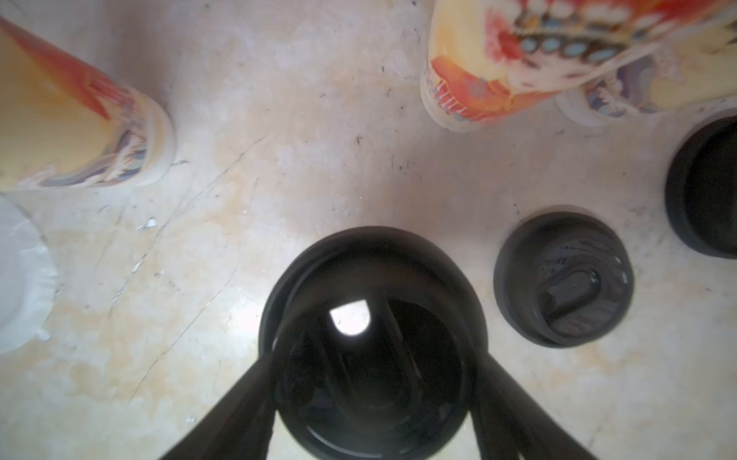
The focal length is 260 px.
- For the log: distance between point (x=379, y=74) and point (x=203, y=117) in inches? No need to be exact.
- 5 inches
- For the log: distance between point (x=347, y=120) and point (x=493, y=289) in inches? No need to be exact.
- 6 inches
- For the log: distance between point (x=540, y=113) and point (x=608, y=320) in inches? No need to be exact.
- 5 inches
